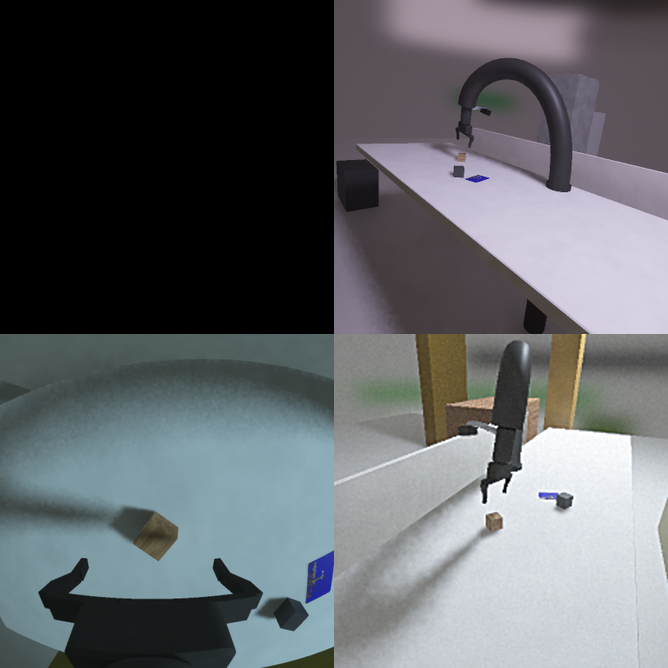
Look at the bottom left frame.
Query: How far must I translate sideways so my jaws align with the cube at (156, 536)? Reply in plain English.
Result: 0.6 cm to the right, approximately.
Query: What's the straight-line gap from fingertip to the card at (320, 577)? Reply in plain English.
Result: 27.6 cm away.
Query: How far ahead of the fingertips is the cube at (156, 536), measured along the gripper's pointing direction? Reply in plain English.
Result: 4.9 cm.
